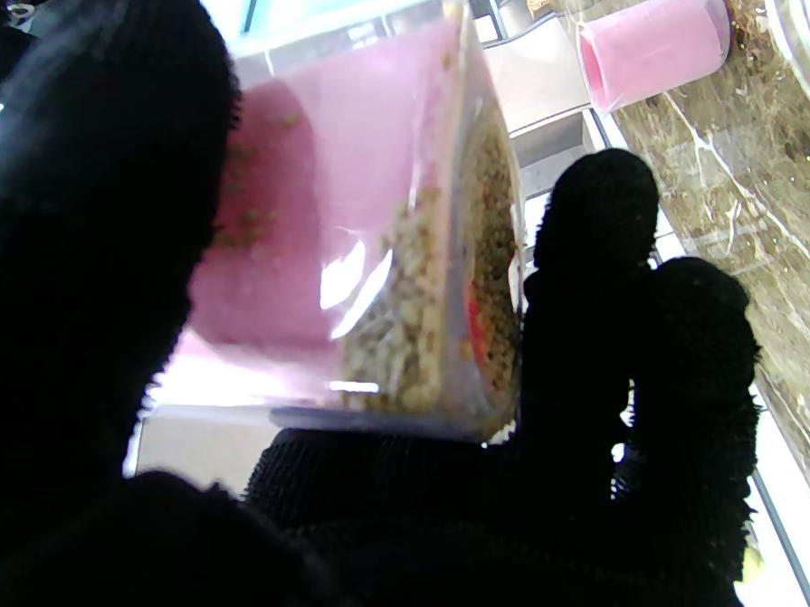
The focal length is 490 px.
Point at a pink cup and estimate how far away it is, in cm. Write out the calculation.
Position in the image: (656, 44)
Endpoints: (640, 4), (671, 87)
Size in the image = √((671 − 640)² + (87 − 4)²) = 89 px
Physical size ≈ 5.5 cm
Depth = focal length × physical size / size in the image = 490 × 5.5 / 89 = 30.3 cm
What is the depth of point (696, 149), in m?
0.406
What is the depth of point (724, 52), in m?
0.301
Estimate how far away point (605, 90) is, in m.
0.329
